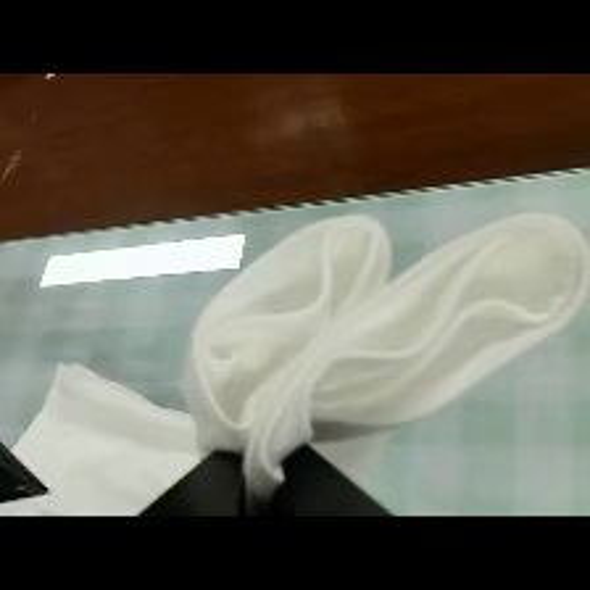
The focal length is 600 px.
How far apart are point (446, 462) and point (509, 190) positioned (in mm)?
251

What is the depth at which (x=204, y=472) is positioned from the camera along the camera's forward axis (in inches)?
6.08

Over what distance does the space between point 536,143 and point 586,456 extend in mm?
289

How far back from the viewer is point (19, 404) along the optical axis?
661 mm

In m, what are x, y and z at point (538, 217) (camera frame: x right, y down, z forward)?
(0.242, -0.096, 0.518)

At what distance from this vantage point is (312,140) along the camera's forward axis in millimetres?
660

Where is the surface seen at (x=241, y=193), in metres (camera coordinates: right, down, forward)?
(-0.016, -0.150, 0.669)

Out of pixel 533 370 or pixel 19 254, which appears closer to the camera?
pixel 533 370

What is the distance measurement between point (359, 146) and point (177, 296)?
24.7 cm

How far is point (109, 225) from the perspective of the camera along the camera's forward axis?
28.82 inches

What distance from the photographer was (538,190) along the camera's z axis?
1.731 feet

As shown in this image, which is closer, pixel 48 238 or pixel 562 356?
pixel 562 356

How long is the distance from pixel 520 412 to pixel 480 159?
0.249 metres

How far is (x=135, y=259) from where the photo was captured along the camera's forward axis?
68.8 centimetres

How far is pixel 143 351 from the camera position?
626 mm

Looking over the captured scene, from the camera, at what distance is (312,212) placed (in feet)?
2.029

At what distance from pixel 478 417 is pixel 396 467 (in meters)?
0.074

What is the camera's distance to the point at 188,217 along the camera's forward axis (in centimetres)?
68.6

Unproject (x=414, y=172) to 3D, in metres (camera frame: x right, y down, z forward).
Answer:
(0.155, -0.153, 0.590)

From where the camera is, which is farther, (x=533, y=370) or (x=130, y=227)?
(x=130, y=227)

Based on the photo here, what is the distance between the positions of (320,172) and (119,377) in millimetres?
300
